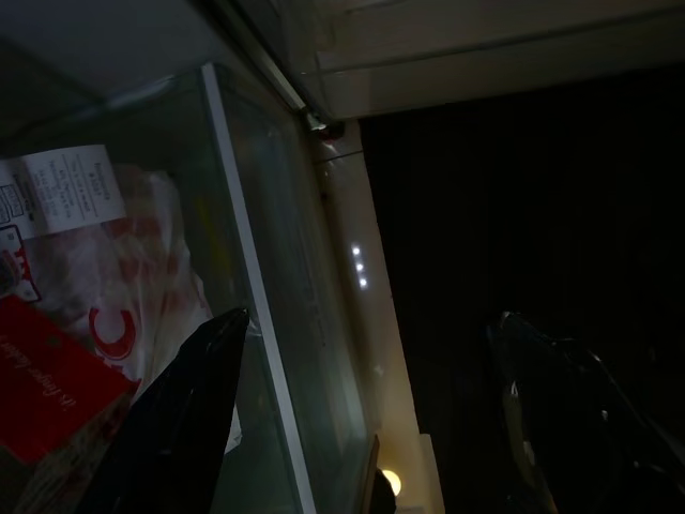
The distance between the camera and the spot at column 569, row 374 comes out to 8 cm.
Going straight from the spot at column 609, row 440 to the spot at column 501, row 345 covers 4 cm.
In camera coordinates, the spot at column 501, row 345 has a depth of 11 cm.
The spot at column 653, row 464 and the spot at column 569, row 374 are 2 cm apart.
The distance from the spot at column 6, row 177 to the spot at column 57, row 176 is 2 cm.
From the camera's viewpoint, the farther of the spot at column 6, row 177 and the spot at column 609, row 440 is the spot at column 6, row 177.
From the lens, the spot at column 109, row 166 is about 24 cm away.
